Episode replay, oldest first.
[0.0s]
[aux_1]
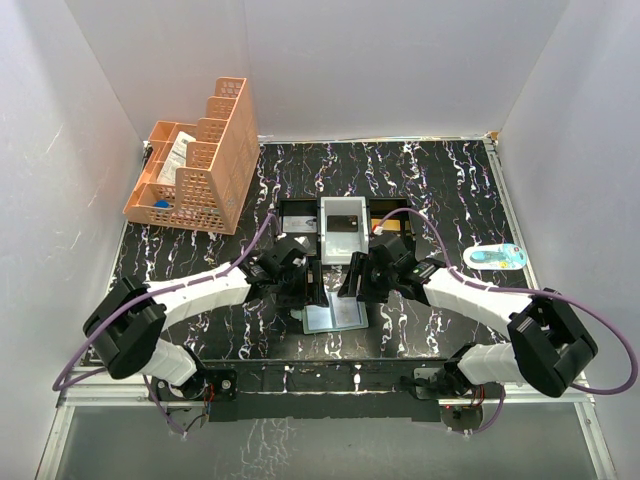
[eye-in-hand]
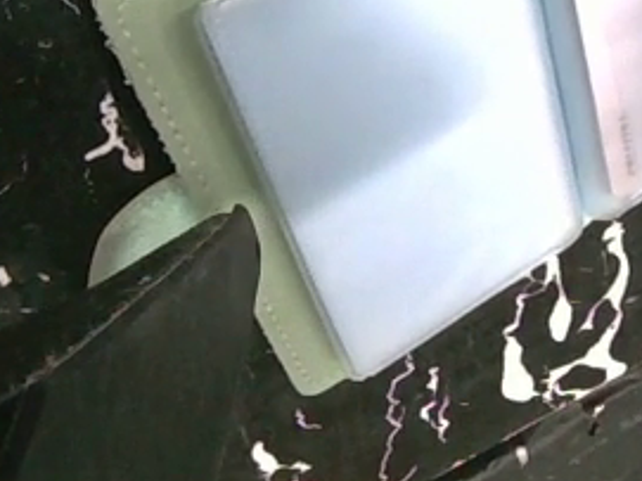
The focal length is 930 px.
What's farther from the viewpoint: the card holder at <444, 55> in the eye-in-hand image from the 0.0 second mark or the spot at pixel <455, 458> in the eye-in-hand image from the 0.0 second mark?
spot at pixel <455, 458> in the eye-in-hand image from the 0.0 second mark

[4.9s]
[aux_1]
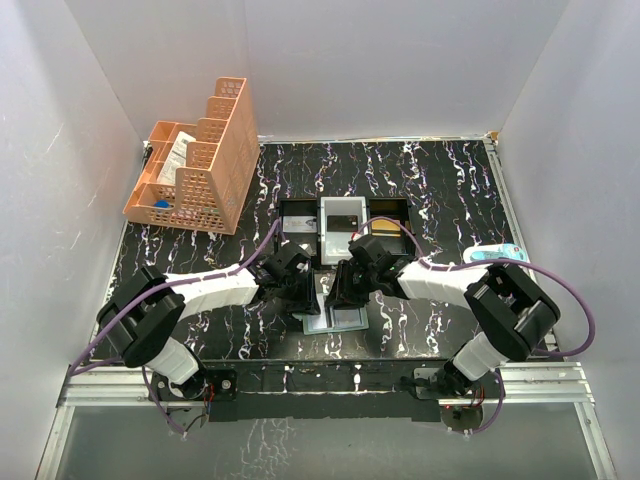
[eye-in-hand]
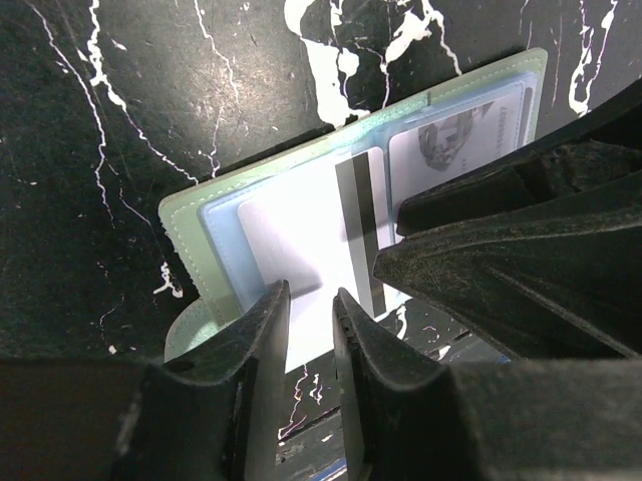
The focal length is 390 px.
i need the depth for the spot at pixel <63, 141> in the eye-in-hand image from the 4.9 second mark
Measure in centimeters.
9.6

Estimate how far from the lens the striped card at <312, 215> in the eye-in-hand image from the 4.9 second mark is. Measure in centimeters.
13.9

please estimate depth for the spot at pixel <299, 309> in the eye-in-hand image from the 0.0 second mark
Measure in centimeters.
19.0

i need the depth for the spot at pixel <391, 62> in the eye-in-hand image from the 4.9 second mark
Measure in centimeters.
13.0

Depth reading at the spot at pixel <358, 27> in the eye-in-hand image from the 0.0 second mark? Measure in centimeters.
15.6

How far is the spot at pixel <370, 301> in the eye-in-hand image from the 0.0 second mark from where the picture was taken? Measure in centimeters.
18.7

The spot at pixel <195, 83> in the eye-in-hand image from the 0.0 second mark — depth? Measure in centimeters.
15.4

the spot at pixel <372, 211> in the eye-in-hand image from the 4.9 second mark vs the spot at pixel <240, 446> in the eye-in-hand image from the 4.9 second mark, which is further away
spot at pixel <372, 211> in the eye-in-hand image from the 4.9 second mark

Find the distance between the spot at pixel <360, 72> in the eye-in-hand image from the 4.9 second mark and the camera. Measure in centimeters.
12.6

